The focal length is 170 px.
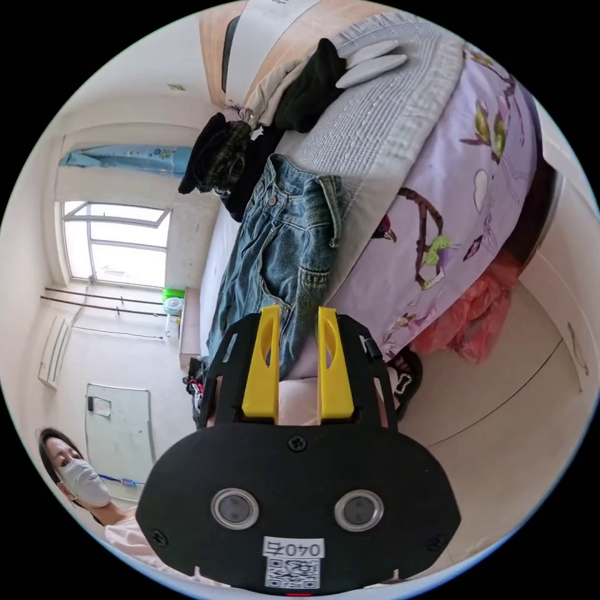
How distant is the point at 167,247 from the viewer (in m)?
1.948

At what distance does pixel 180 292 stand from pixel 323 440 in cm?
306.4

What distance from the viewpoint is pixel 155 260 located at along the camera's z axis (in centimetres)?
215.6

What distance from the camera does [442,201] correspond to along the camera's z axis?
0.103m

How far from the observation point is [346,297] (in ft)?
0.622

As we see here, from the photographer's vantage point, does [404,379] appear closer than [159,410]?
Yes

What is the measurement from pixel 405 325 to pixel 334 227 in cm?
15.1

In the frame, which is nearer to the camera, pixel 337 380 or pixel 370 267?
pixel 337 380

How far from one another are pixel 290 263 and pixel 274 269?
3.0cm

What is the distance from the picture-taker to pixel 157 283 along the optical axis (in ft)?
7.891

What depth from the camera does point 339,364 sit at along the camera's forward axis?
77 millimetres

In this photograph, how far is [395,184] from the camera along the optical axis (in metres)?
0.130

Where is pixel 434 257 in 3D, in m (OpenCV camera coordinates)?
(0.127, -0.046, 0.137)

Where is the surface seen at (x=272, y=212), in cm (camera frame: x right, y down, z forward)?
(-5.6, -17.6, 30.1)

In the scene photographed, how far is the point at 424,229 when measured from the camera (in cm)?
11.9

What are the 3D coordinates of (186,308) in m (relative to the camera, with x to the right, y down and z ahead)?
(-1.653, 0.031, 2.204)

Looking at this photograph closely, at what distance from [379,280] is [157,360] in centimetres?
269.7

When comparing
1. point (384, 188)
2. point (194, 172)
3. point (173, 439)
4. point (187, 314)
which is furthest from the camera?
point (187, 314)

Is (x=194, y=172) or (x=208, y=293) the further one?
(x=208, y=293)

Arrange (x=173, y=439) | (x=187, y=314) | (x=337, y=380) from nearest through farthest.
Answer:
1. (x=337, y=380)
2. (x=173, y=439)
3. (x=187, y=314)

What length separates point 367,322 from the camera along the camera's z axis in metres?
0.188

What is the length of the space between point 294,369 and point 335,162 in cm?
30.3

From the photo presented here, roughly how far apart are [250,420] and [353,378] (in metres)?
0.046
